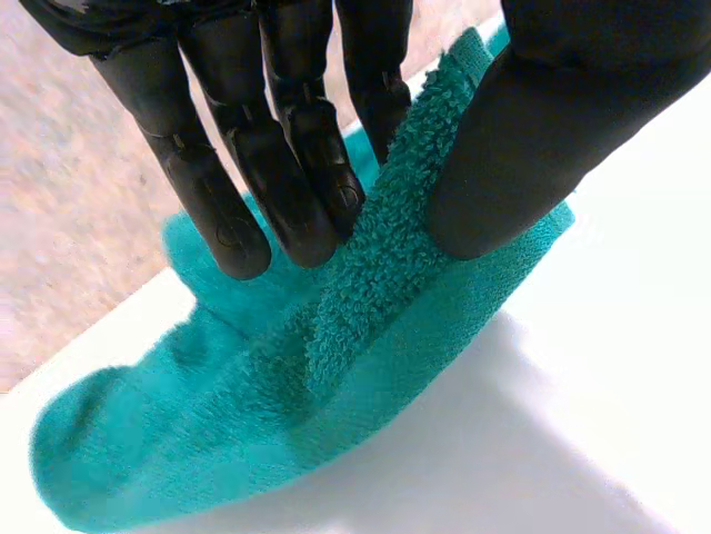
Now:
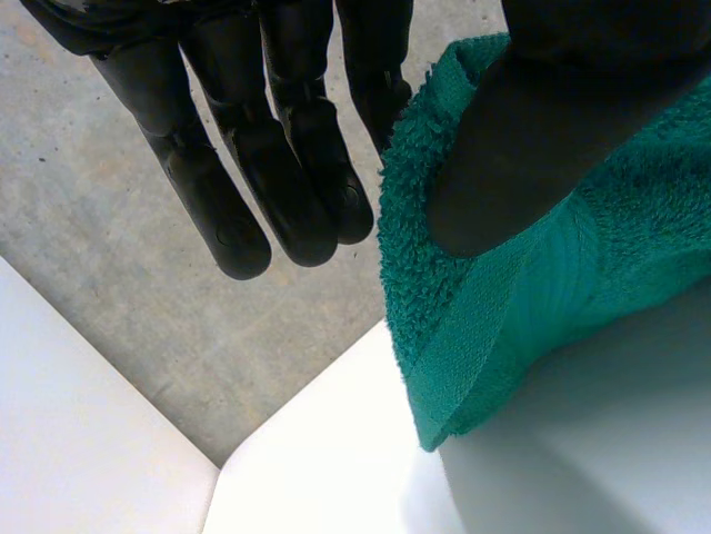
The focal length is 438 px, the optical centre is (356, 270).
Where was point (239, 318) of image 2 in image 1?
out of view
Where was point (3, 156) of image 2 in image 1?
out of view
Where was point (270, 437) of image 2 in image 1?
[12, 411]
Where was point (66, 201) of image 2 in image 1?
out of view
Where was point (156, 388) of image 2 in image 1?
out of view
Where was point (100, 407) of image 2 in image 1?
out of view
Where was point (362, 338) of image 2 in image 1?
[152, 283]
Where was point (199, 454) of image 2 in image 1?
out of view
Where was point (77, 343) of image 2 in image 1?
out of view
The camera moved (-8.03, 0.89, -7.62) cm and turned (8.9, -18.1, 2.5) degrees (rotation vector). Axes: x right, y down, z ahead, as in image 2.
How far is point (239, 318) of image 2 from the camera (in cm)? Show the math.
In image 1: out of view, so can't triangulate
Estimated depth ~ 62.9 cm
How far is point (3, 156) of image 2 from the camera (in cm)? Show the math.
In image 1: out of view, so can't triangulate
Estimated depth ~ 56.3 cm
